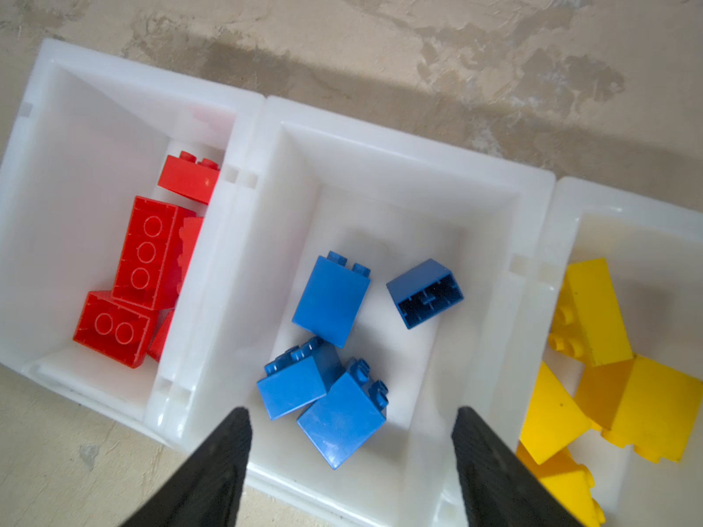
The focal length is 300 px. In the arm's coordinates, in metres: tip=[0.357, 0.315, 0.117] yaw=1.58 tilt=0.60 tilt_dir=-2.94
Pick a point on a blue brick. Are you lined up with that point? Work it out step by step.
Blue brick: pixel (335, 290)
Going straight down, the gripper lands at: (366, 372)
Offset right in the image ≈ -0.016 m
Offset up in the image ≈ 0.042 m
Image right, in the arm's axes = (cos(yaw), sin(yaw)) = (cos(1.58), sin(1.58)) = (-0.009, 1.000)
Image up, in the arm's axes = (-sin(yaw), cos(yaw)) = (-1.000, -0.009)
Move = offset right * image right + offset up * image up = -0.016 * (-0.009, 1.000) + 0.042 * (-1.000, -0.009) = (-0.042, -0.016) m
Target = tip + move = (0.357, 0.315) + (-0.042, -0.016) = (0.315, 0.299) m
Distance to move = sqrt((-0.042)^2 + (-0.016)^2) = 0.045 m
Lined up (within 0.02 m)? 0.045 >= 0.02, so no
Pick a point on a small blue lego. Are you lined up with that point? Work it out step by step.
Small blue lego: pixel (346, 416)
Going straight down, the gripper lands at: (366, 372)
Offset right in the image ≈ -0.009 m
Offset up in the image ≈ -0.020 m
Image right, in the arm's axes = (cos(yaw), sin(yaw)) = (cos(1.58), sin(1.58)) = (-0.009, 1.000)
Image up, in the arm's axes = (-sin(yaw), cos(yaw)) = (-1.000, -0.009)
Move = offset right * image right + offset up * image up = -0.009 * (-0.009, 1.000) + (-0.020) * (-1.000, -0.009) = (0.020, -0.009) m
Target = tip + move = (0.357, 0.315) + (0.020, -0.009) = (0.377, 0.306) m
Distance to move = sqrt(0.020^2 + (-0.009)^2) = 0.022 m
Lined up (within 0.02 m)? 0.022 >= 0.02, so no
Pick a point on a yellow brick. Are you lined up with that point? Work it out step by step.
Yellow brick: pixel (587, 335)
Going straight down, the gripper lands at: (366, 372)
Offset right in the image ≈ 0.111 m
Offset up in the image ≈ 0.020 m
Image right, in the arm's axes = (cos(yaw), sin(yaw)) = (cos(1.58), sin(1.58)) = (-0.009, 1.000)
Image up, in the arm's axes = (-sin(yaw), cos(yaw)) = (-1.000, -0.009)
Move = offset right * image right + offset up * image up = 0.111 * (-0.009, 1.000) + 0.020 * (-1.000, -0.009) = (-0.021, 0.111) m
Target = tip + move = (0.357, 0.315) + (-0.021, 0.111) = (0.336, 0.426) m
Distance to move = sqrt((-0.021)^2 + 0.111^2) = 0.113 m
Lined up (within 0.02 m)? 0.113 >= 0.02, so no
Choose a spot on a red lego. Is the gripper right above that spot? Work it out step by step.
Red lego: pixel (115, 328)
Going straight down, the gripper lands at: (366, 372)
Offset right in the image ≈ -0.162 m
Offset up in the image ≈ 0.020 m
Image right, in the arm's axes = (cos(yaw), sin(yaw)) = (cos(1.58), sin(1.58)) = (-0.009, 1.000)
Image up, in the arm's axes = (-sin(yaw), cos(yaw)) = (-1.000, -0.009)
Move = offset right * image right + offset up * image up = -0.162 * (-0.009, 1.000) + 0.020 * (-1.000, -0.009) = (-0.019, -0.162) m
Target = tip + move = (0.357, 0.315) + (-0.019, -0.162) = (0.338, 0.153) m
Distance to move = sqrt((-0.019)^2 + (-0.162)^2) = 0.163 m
Lined up (within 0.02 m)? 0.163 >= 0.02, so no
